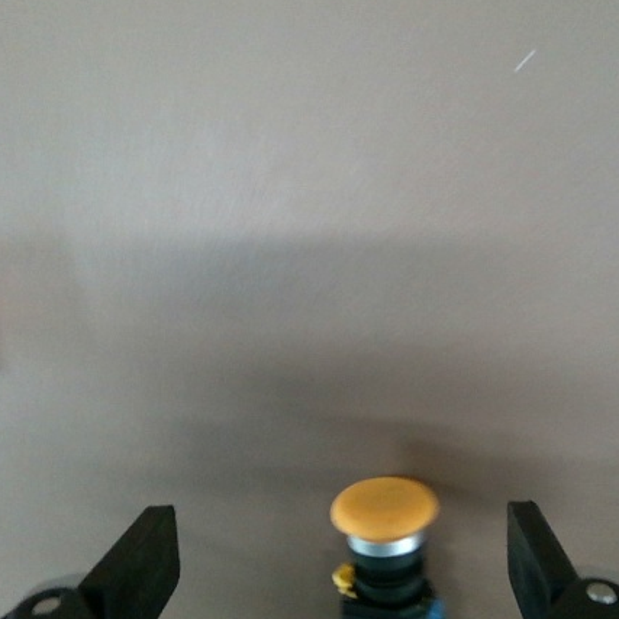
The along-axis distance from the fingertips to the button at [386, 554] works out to 2.6 centimetres.
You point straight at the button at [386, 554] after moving 1.3 centimetres to the right and 2.9 centimetres down.
